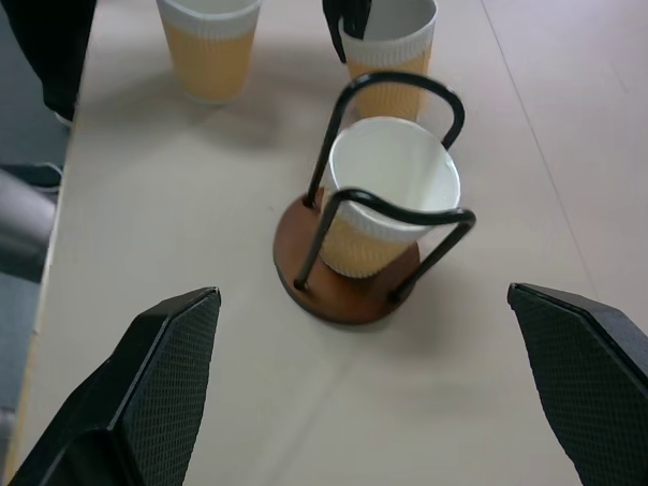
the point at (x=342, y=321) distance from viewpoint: 27.5 cm
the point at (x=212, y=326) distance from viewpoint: 9.7 cm
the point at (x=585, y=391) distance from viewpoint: 7.5 cm
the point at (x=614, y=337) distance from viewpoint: 7.0 cm
